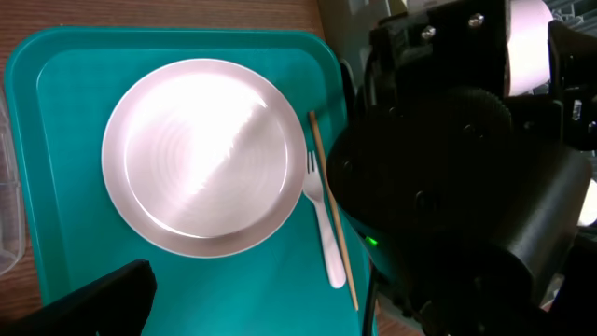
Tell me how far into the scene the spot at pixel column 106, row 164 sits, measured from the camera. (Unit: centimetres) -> 25.2 cm
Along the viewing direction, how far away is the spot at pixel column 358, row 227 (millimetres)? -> 93 mm
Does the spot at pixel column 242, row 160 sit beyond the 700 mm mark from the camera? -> No
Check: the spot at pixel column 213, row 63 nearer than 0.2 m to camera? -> No
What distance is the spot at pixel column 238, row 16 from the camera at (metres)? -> 0.321 m
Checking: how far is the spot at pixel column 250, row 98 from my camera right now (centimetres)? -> 31.0 cm
